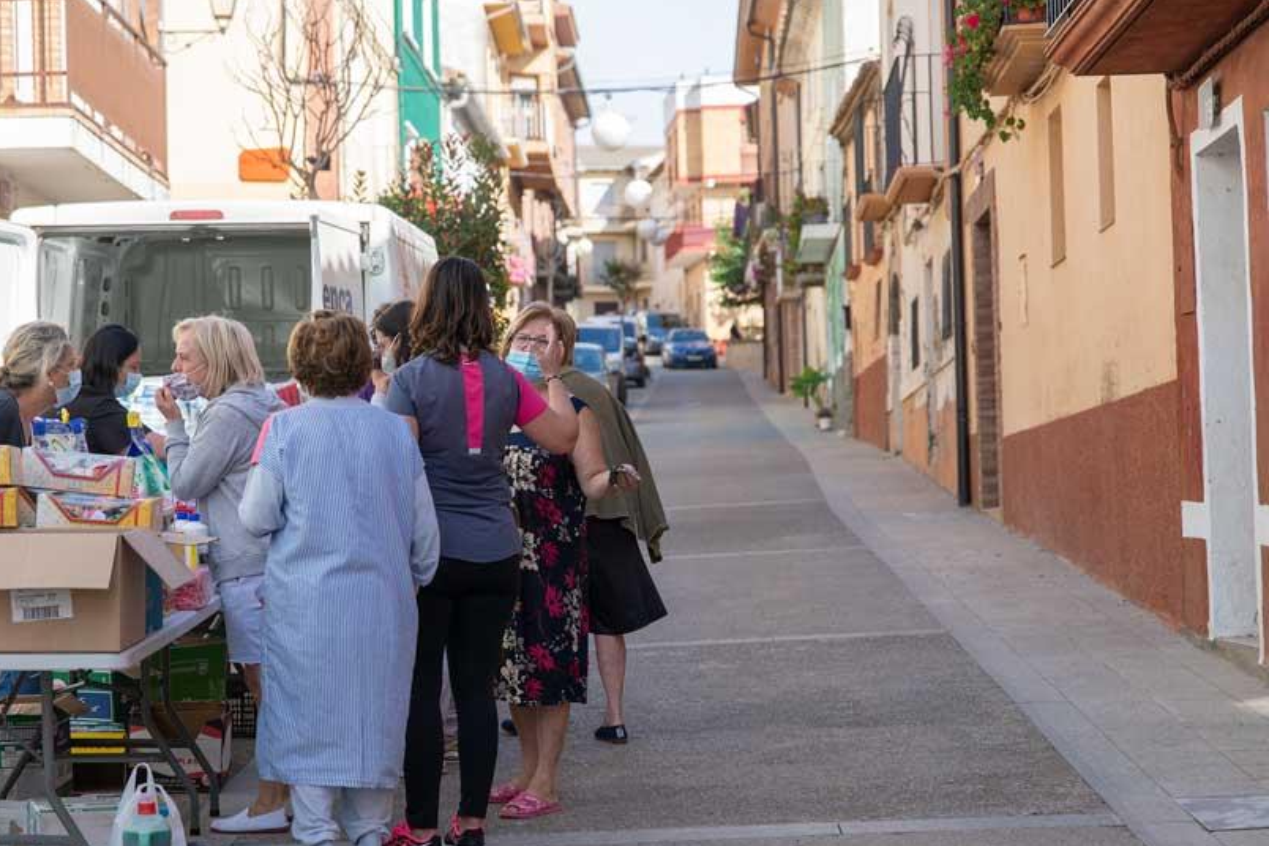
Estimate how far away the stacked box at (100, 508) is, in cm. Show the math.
Edges: (36, 510), (166, 511)
Real span ≈ 37.4 cm
Span in pixels = √((166 - 36)² + (511 - 510)²) = 130 px
Focal length ≈ 2090 px
Depth = focal length × real span / span in pixels = 2090 × 37.4 / 130 = 601.3 cm
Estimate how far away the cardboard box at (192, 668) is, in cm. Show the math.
Edges: (196, 634), (196, 702)
Real span ≈ 26.0 cm
Span in pixels = 702 - 634 = 68 px
Depth = focal length × real span / span in pixels = 2090 × 26.0 / 68 = 799.1 cm
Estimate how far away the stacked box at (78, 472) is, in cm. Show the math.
Edges: (20, 468), (134, 476)
Real span ≈ 33.1 cm
Span in pixels = √((134 - 20)² + (476 - 468)²) = 114 px
Depth = focal length × real span / span in pixels = 2090 × 33.1 / 114 = 606.8 cm
